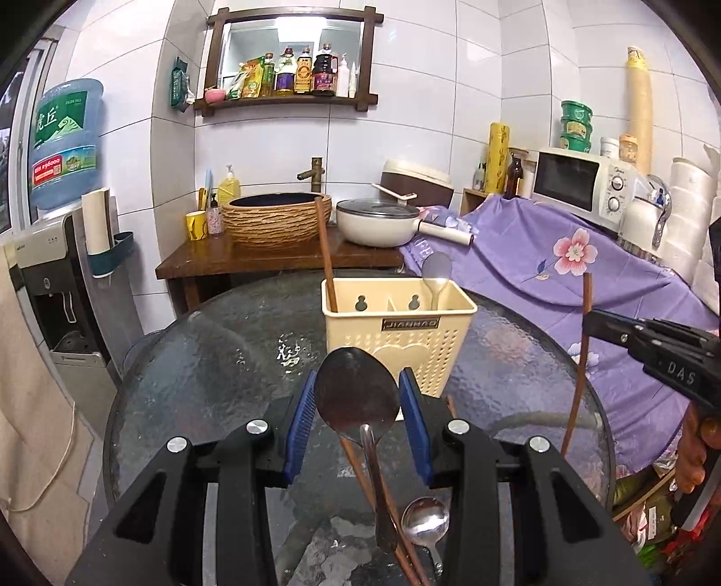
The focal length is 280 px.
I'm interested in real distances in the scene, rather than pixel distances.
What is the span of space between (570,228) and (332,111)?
1037mm

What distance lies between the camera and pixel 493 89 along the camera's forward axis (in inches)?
39.51

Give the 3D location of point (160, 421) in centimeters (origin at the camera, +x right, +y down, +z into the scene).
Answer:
(-25.8, 15.2, 26.4)

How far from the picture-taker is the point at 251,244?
2.646ft

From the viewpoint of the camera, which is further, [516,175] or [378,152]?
[378,152]

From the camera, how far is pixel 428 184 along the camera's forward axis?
980 mm

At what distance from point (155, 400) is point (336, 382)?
0.347 meters

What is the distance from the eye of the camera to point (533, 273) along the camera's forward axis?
30.13 inches

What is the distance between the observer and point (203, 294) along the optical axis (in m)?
0.828

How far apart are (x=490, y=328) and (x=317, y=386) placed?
1.581ft

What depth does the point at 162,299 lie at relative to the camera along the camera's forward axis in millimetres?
802

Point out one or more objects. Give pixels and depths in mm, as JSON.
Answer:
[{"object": "cream holder", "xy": [397, 334], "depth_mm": 243}, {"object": "chopstick", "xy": [326, 253], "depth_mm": 270}, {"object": "pale spoon", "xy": [436, 275], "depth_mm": 290}, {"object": "big dark spoon", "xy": [356, 397], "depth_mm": 111}, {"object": "small shiny spoon", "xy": [426, 519], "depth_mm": 184}]

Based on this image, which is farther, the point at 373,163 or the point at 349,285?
the point at 373,163

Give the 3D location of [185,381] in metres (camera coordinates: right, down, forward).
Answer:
(-0.254, 0.113, 0.335)

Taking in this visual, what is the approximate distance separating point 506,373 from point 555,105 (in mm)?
1214

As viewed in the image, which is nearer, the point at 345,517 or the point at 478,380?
the point at 345,517

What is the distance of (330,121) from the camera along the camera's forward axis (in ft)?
3.278

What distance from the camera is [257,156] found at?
3.298 ft
